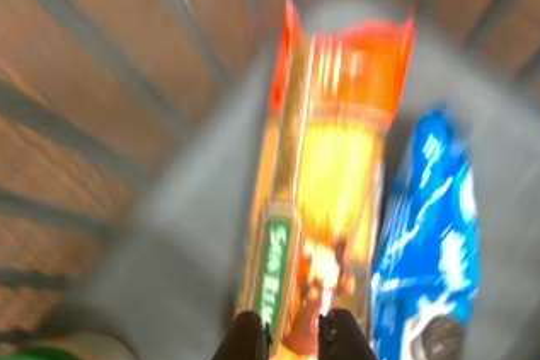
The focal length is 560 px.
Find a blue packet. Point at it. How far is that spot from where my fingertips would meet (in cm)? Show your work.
Where the fingertips would meet: pixel (279, 341), depth ≈ 9.5 cm
Blue packet: pixel (425, 280), depth ≈ 28.4 cm
Forward = object depth − fingertip depth = 28.4 − 9.5 = 18.9 cm
Right of the fingertips ≈ 7.3 cm
Down from the fingertips ≈ 3.6 cm
Straight-line distance = √(forward² + right² + down²) = √(18.9² + 7.3² + 3.6²) = 20.6 cm
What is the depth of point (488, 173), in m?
0.33
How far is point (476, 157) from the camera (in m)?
0.34
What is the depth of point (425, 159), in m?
0.29
